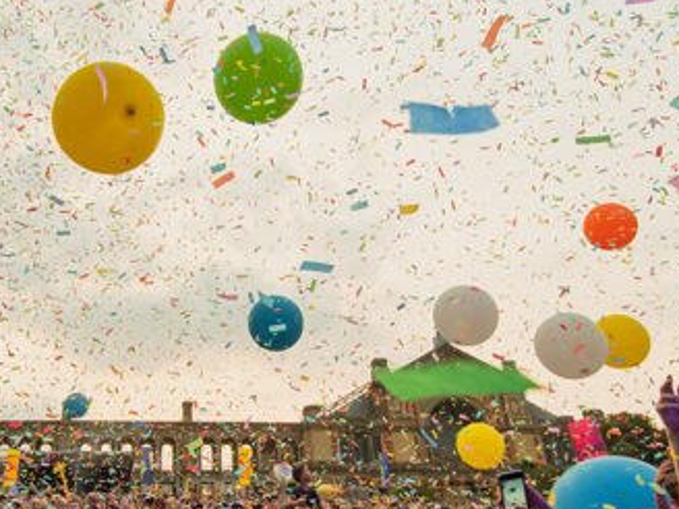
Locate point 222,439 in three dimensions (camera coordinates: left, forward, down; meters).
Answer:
(9.49, 60.08, 14.61)

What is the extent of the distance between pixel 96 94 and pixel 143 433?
57627 millimetres

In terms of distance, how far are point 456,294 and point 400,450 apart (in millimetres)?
51920

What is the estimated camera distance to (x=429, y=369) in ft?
95.3

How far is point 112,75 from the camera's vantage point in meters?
4.87

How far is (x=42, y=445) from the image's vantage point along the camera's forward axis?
4854 centimetres

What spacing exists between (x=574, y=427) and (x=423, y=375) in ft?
41.6

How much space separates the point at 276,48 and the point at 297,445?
55.7 meters

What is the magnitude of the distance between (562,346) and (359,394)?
57722mm

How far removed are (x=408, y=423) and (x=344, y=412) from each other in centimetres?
540

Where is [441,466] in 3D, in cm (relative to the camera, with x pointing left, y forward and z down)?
(-680, 5755, 1516)

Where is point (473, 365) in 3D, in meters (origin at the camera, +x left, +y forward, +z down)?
(-4.00, 25.74, 3.51)

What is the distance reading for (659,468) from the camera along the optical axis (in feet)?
22.3

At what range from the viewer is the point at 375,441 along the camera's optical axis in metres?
61.1

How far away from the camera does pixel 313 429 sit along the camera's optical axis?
2382 inches

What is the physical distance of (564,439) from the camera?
6064cm

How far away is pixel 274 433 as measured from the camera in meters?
59.7

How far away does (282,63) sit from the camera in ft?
19.3
